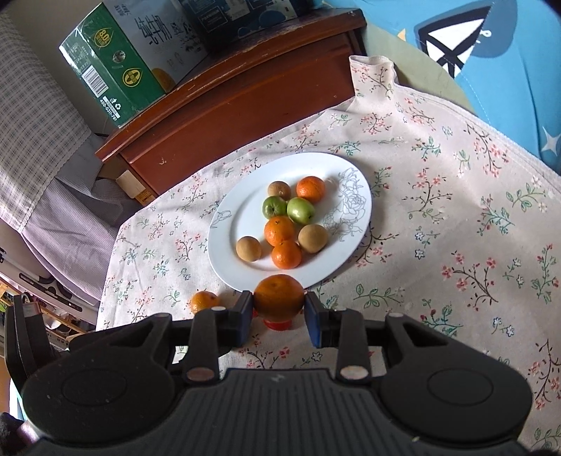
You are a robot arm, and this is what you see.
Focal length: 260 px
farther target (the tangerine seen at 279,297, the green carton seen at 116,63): green carton
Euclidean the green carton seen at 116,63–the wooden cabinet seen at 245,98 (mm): 215
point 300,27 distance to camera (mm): 271
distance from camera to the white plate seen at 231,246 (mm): 312
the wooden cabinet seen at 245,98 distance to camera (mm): 362
